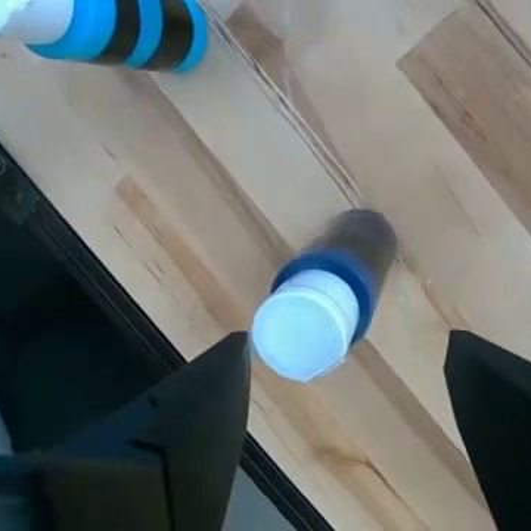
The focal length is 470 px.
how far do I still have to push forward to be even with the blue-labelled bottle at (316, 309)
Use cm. 1.9
